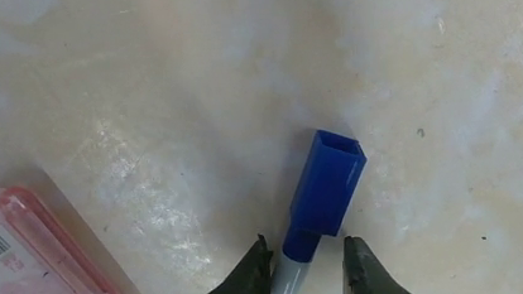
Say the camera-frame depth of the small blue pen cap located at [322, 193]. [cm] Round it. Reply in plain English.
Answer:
Somewhere near 14 cm.
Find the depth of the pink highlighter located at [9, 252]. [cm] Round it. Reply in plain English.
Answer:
13 cm, roughly.
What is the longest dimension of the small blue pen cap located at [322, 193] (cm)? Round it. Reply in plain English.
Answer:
About 3 cm.
